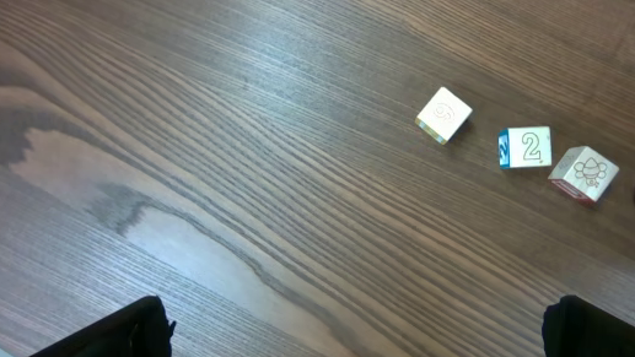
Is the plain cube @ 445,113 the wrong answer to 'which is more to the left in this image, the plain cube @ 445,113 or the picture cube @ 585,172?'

no

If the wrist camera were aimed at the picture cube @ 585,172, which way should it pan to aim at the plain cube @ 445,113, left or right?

left

